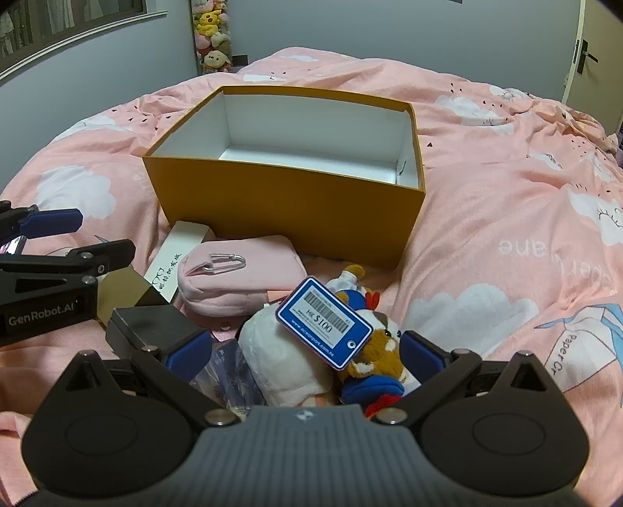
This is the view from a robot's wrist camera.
**Question:** Need the soft pink pouch at (273, 266)'s length. Use cm. Tell me briefly.
**Answer:** It's 12 cm long.

